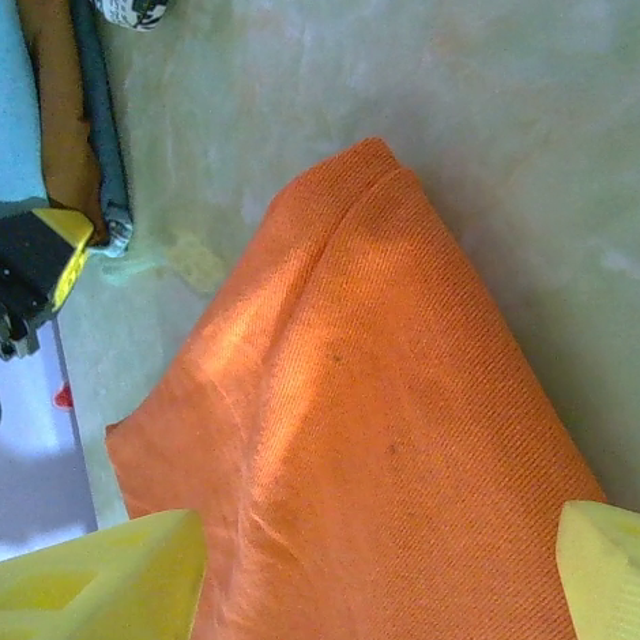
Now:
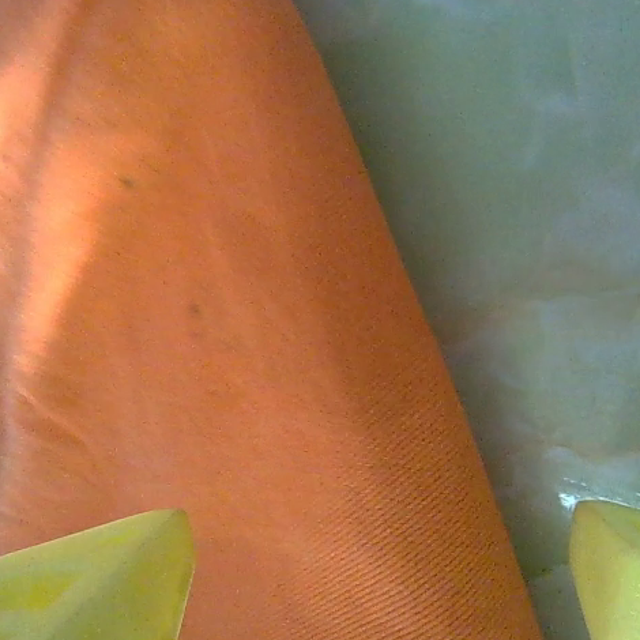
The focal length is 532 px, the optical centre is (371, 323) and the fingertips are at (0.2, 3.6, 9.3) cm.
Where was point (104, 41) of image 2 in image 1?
[326, 275]
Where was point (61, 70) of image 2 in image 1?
[296, 292]
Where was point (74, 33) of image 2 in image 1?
[306, 271]
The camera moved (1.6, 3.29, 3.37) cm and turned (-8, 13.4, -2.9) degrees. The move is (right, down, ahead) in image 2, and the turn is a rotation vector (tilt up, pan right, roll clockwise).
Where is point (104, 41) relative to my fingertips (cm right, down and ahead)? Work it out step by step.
Same point in image 1: (326, 275)
Lens distortion: small
Corrected for the turn = (326, 275) rotated by (8, -13.4, 2.9) degrees = (198, 188)
Disparity in y = 188 - 41 = 147 px
Pixels from centre = 188 - 323 = -135 px
Depth = (focal length * move down - pixels from centre * move ahead) / disparity = (532 * 3.29 - (-135) * 3.37) / 147 = (1750.28 - (-454.95)) / 147 = 2205.23 / 147 = 15.0 cm
Right of the camera ~ -7.6 cm
Down from the camera ~ -8.1 cm
From the fingertips = (right, down, depth) - fingertips = (-7.6, -8.1, 15.0) - (0.2, 3.6, 9.3) = (-7.8, -11.7, 5.7) cm
Between the fingers? no
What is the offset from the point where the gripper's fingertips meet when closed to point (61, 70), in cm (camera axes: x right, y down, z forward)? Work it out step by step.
Same point in image 1: (296, 292)
Lens distortion: small
Corrected for the turn = (296, 292) rotated by (8, -13.4, 2.9) degrees = (163, 204)
Disparity in y = 204 - 70 = 134 px
Pixels from centre = 204 - 323 = -119 px
Depth = (focal length * move down - pixels from centre * move ahead) / disparity = (532 * 3.29 - (-119) * 3.37) / 134 = (1750.28 - (-401.03)) / 134 = 2151.31 / 134 = 16.1 cm
Right of the camera = (x - centre x) * depth / focal length = (61 - 371) * 16.1 / 532 = -9.4 cm
Down from the camera = (y - centre y) * depth / focal length = (70 - 323) * 16.1 / 532 = -7.7 cm
From the fingertips = (right, down, depth) - fingertips = (-9.4, -7.7, 16.1) - (0.2, 3.6, 9.3) = (-9.6, -11.3, 6.8) cm
Between the fingers? no
